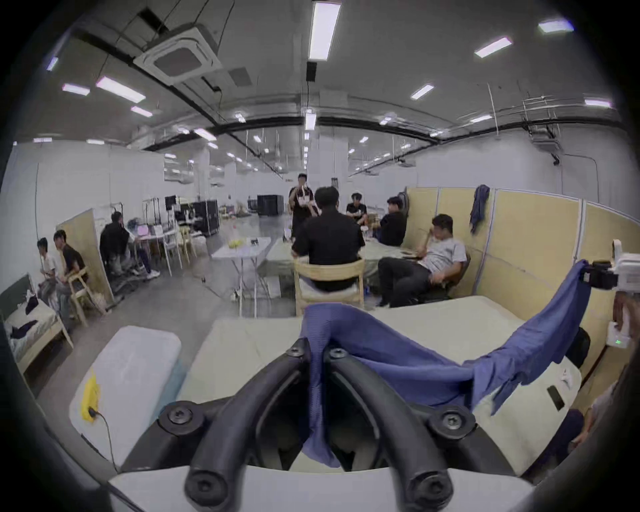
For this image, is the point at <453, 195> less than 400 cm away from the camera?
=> Yes
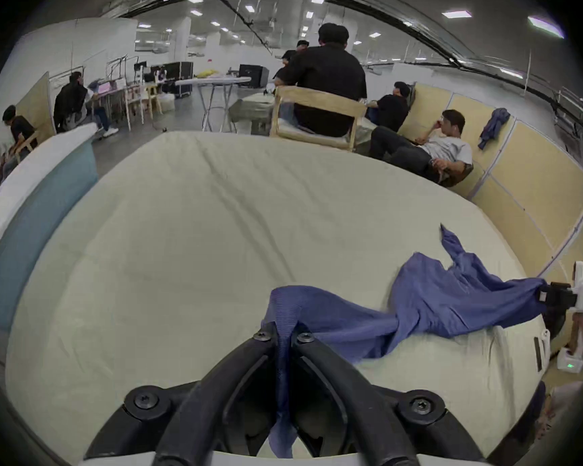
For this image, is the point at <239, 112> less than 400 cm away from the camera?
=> Yes
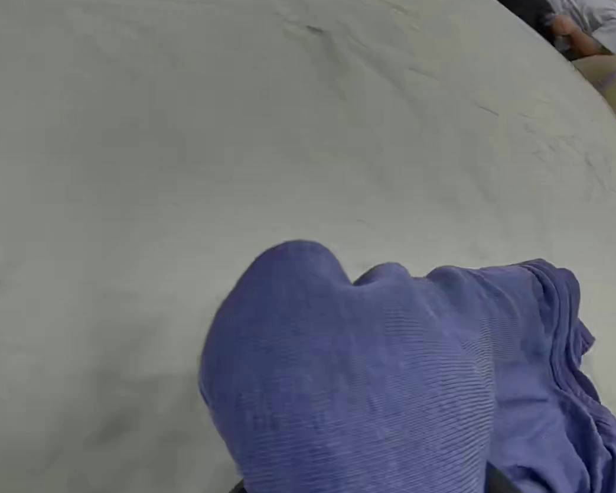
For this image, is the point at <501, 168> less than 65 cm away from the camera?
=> Yes
